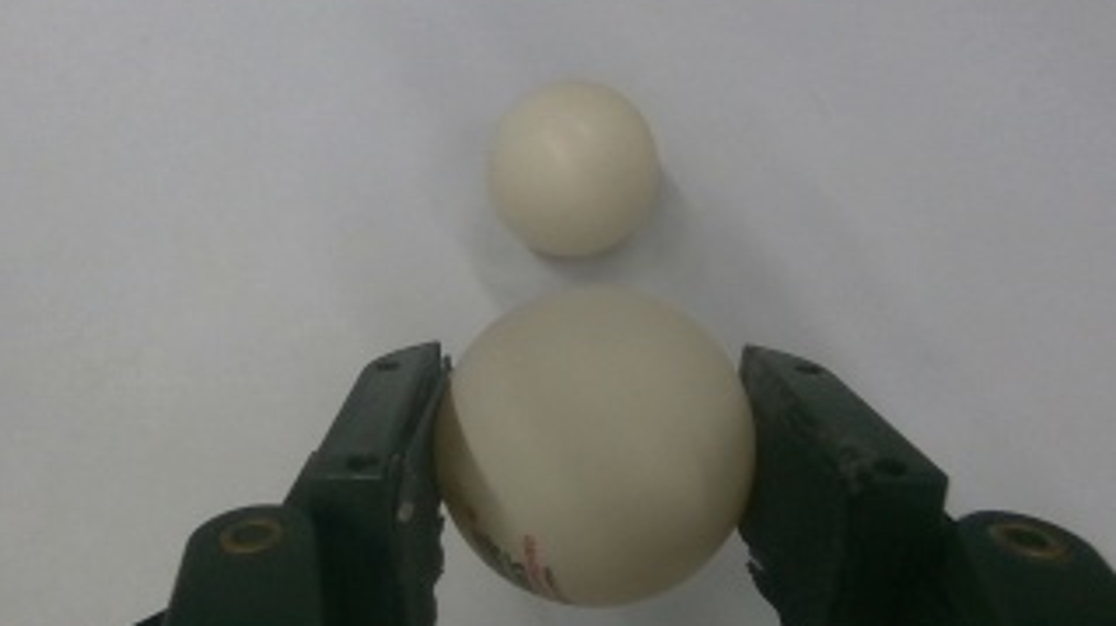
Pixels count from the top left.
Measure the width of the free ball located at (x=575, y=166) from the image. Around 3.8 centimetres
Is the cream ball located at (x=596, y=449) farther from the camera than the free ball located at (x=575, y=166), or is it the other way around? The free ball
